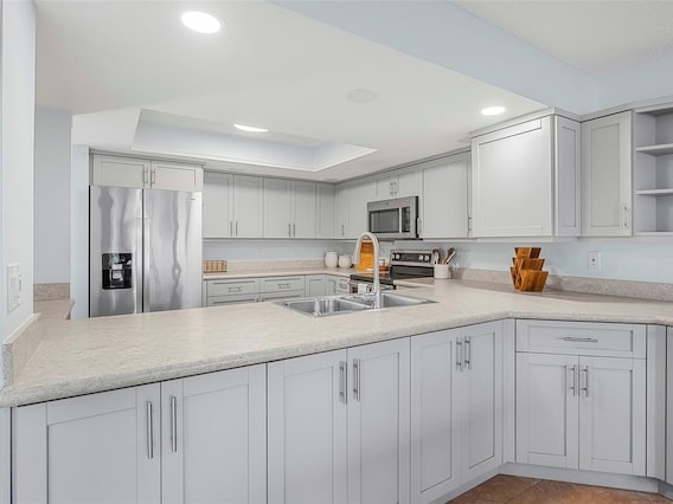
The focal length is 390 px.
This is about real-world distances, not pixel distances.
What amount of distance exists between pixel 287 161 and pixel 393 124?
1820 mm

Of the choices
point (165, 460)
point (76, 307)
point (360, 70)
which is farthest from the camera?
point (76, 307)

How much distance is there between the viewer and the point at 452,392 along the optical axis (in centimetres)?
180

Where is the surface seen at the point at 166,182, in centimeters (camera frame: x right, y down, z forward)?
(-160, -65, 375)

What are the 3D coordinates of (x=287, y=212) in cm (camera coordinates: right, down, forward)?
(-58, -47, 468)

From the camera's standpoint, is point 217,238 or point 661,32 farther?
point 217,238

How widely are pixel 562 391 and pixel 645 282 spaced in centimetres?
98

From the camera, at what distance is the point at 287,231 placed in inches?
184

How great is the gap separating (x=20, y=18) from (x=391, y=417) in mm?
1852

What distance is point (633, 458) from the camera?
6.00ft

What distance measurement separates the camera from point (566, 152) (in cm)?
233

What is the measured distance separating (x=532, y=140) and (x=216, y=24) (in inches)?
76.0

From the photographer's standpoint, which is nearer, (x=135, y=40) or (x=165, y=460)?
(x=165, y=460)

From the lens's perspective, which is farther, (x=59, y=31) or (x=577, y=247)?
(x=577, y=247)

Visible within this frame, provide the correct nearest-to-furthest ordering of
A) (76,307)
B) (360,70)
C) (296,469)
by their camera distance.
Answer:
(296,469) → (360,70) → (76,307)

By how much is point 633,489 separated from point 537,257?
4.75 feet

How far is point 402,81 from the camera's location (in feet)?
6.33

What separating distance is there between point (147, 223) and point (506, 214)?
283 cm

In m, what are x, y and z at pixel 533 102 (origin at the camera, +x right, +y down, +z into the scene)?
(1.14, -0.87, 2.21)

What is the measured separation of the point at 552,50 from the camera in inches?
87.6

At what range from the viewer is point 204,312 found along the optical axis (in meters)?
1.93

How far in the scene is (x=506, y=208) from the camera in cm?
256

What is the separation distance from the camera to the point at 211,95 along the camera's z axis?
7.06 feet
